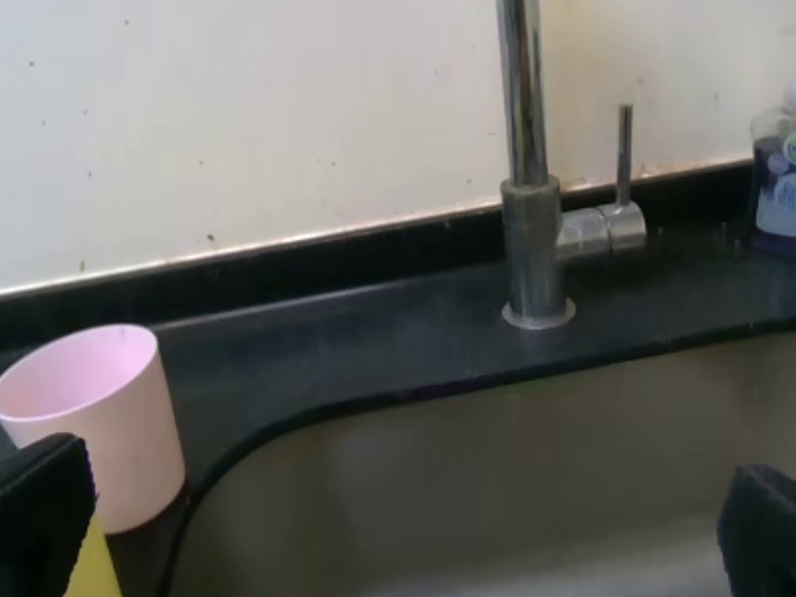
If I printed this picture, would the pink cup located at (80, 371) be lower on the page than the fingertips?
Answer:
no
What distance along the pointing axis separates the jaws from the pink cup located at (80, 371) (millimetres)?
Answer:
199 millimetres
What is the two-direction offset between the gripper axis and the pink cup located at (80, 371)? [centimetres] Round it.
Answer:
left by 18 centimetres, down by 14 centimetres
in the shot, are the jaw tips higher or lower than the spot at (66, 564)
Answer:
higher
